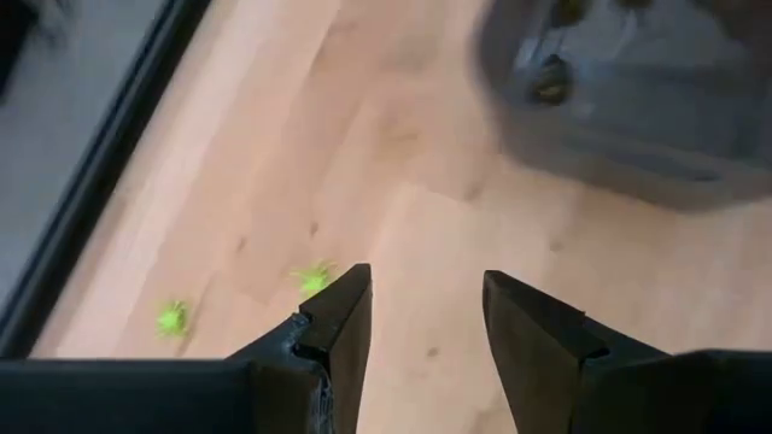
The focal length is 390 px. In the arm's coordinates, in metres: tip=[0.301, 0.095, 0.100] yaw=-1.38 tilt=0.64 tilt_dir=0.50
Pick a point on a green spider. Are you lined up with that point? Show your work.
Green spider: at (173, 318)
Going straight down, the gripper lands at: (453, 306)
Offset right in the image ≈ -0.183 m
Offset up in the image ≈ -0.005 m
Image right, in the arm's axes = (cos(yaw), sin(yaw)) = (cos(-1.38), sin(-1.38)) = (0.190, -0.982)
Image up, in the arm's axes = (-sin(yaw), cos(yaw)) = (0.982, 0.190)
Move = offset right × image right + offset up × image up = -0.183 × (0.190, -0.982) + (-0.005) × (0.982, 0.190) = (-0.040, 0.179) m
Goal = tip + move = (0.301, 0.095) + (-0.040, 0.179) = (0.261, 0.274) m
Distance to move = √((-0.040)² + 0.179²) = 0.183 m
Lined up (within 0.02 m)? 0.183 ≥ 0.02, so no
